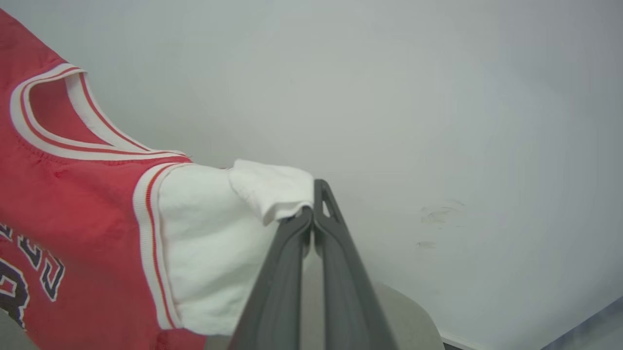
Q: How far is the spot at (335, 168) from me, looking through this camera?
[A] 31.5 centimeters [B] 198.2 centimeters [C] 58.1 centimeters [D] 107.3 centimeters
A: C
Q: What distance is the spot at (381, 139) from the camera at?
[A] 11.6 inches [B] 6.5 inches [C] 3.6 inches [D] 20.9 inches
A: D
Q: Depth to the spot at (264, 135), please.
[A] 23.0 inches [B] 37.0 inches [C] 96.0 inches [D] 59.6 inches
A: A
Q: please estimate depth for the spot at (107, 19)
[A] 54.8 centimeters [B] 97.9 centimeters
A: A
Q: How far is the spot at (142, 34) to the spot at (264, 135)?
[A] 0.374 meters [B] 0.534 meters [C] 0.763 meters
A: A
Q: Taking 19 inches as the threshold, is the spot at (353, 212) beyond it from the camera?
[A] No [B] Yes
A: B
